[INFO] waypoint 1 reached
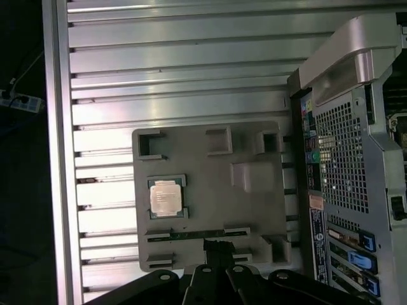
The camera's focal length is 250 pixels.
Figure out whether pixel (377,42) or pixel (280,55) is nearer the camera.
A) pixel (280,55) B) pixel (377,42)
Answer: B
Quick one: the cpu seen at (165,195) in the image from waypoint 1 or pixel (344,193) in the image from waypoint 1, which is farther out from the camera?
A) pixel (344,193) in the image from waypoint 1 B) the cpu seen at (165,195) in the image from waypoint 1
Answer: B
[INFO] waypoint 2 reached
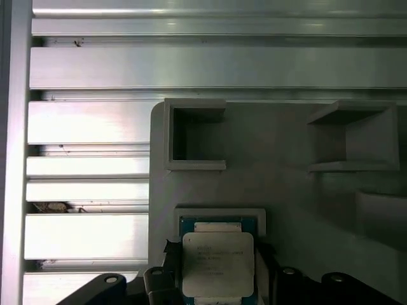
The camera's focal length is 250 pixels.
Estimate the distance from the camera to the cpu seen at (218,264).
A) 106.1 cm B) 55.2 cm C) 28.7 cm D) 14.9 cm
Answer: D
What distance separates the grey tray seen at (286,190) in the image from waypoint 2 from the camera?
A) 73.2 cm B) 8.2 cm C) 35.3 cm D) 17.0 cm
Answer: D
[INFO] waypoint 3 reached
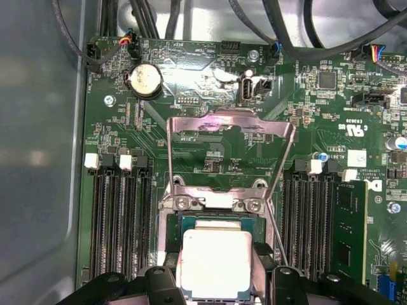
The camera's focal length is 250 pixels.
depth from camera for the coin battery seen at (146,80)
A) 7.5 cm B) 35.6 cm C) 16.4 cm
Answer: C
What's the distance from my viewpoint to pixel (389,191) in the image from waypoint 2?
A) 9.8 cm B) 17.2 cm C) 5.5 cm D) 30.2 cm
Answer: B
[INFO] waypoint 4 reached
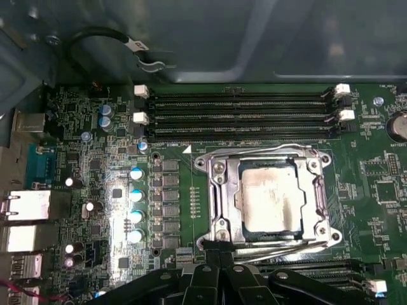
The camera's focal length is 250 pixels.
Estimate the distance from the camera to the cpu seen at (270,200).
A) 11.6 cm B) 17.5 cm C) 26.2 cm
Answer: B
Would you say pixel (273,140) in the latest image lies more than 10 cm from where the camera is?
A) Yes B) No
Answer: A
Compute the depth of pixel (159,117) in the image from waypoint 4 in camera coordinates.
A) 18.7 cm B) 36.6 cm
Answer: A
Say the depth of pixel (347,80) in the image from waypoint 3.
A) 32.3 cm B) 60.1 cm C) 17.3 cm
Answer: C
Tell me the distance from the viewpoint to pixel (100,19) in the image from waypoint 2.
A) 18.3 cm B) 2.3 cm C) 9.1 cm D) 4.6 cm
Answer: A
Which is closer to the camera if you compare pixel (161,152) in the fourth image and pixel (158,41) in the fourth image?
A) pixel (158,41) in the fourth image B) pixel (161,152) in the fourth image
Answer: A
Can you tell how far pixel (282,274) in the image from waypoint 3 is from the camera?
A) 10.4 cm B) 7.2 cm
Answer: A
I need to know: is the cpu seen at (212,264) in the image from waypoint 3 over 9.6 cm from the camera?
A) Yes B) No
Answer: A
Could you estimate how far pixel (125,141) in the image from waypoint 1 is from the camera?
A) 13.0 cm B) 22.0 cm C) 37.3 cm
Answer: C
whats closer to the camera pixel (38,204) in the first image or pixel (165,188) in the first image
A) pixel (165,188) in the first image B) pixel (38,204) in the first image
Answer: A
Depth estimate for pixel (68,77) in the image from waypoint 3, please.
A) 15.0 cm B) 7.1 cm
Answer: A
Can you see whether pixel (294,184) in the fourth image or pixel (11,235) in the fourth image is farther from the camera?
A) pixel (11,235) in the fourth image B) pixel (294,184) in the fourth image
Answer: B
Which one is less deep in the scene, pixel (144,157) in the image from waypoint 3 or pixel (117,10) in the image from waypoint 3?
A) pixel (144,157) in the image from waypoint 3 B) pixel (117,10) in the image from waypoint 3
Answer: A
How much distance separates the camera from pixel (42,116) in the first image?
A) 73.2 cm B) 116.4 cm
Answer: B
